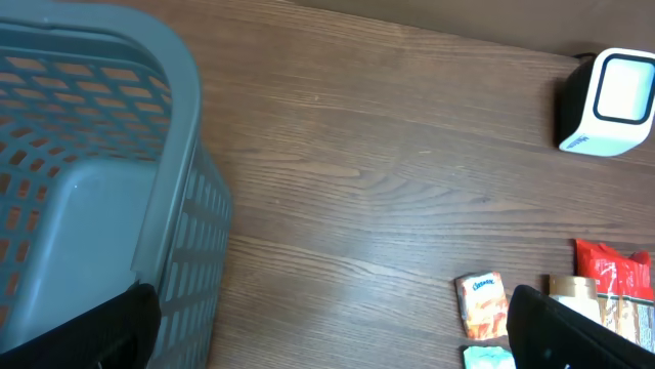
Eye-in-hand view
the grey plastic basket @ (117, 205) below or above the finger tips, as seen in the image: above
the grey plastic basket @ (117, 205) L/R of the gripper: left
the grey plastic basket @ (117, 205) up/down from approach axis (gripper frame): down: 138 millimetres
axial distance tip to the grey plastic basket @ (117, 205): 301 millimetres
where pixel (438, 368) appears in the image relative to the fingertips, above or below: below
